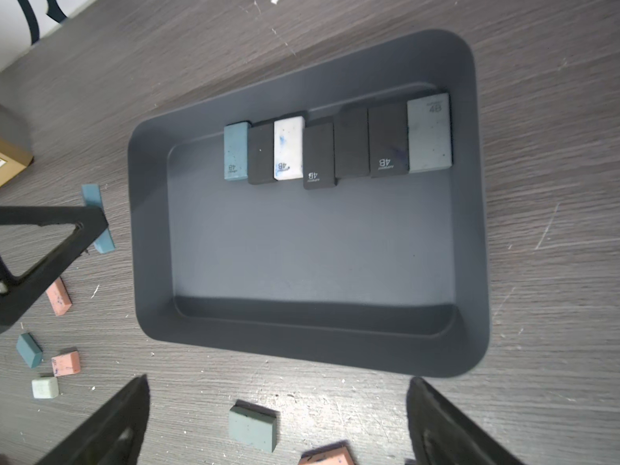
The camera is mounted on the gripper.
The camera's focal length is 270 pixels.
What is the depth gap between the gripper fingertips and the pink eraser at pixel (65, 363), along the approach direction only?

179 mm more.

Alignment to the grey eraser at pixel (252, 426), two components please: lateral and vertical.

28 mm to the left and 158 mm down to line up with the grey eraser at pixel (252, 426).

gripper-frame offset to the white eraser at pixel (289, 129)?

In the gripper's own frame, the offset from the fingertips to the white eraser at pixel (289, 129) is 3 mm to the right, 65 mm up and 167 mm forward.

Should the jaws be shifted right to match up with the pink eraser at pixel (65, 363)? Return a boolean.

False

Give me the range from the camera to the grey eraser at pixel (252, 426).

Around 237 mm.

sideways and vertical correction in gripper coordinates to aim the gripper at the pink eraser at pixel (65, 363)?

To line the gripper up with the pink eraser at pixel (65, 363) in its own frame, it should move 288 mm to the left and 206 mm down.

